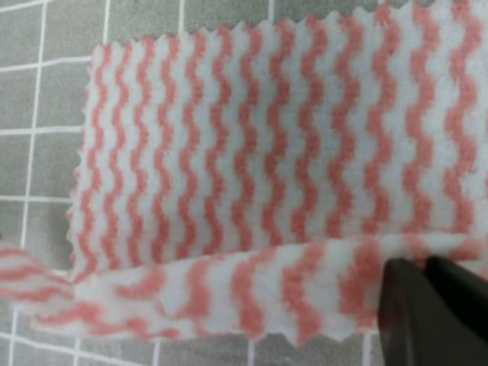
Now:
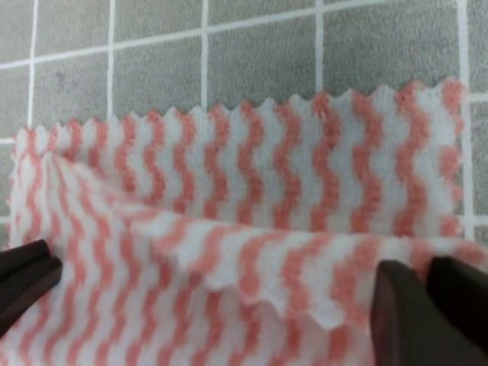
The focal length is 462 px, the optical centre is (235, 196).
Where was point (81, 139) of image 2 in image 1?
[155, 52]
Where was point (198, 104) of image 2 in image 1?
[265, 18]
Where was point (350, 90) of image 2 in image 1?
[410, 1]
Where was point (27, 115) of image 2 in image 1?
[103, 35]
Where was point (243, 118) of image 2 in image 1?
[308, 29]
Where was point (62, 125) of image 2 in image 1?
[136, 41]
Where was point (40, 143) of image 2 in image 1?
[115, 58]
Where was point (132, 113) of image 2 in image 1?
[202, 28]
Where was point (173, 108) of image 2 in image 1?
[241, 23]
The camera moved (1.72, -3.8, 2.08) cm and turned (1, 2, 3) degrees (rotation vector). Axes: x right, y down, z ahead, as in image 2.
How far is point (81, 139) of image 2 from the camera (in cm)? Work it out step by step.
Match in image 1: (155, 52)
Lens distortion: small
Corrected for the turn = (155, 52) rotated by (-1, -2, -3) degrees = (131, 65)
Disparity in y = 65 - 139 = -74 px
Pixels from centre = 65 - 196 = -131 px
Depth = (focal length * move down - pixels from centre * move ahead) / disparity = (462 * (-3.8) - (-131) * 2.08) / (-74) = (-1755.6 - (-272.48)) / (-74) = -1483.12 / (-74) = 20.0 cm
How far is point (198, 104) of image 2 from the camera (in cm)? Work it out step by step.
Match in image 1: (265, 18)
Lens distortion: small
Corrected for the turn = (265, 18) rotated by (-1, -2, -3) degrees = (240, 27)
Disparity in y = 27 - 104 = -77 px
Pixels from centre = 27 - 196 = -169 px
Depth = (focal length * move down - pixels from centre * move ahead) / disparity = (462 * (-3.8) - (-169) * 2.08) / (-77) = (-1755.6 - (-351.52)) / (-77) = -1404.08 / (-77) = 18.2 cm
